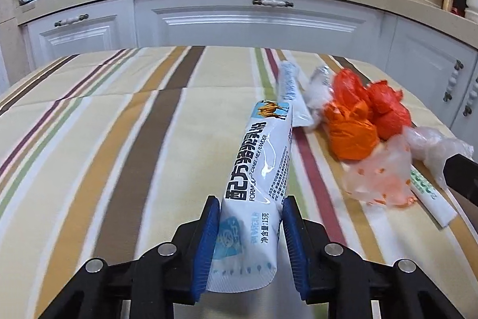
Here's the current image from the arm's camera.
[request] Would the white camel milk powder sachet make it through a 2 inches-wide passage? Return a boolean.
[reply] true
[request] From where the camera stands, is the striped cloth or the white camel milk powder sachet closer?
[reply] the white camel milk powder sachet
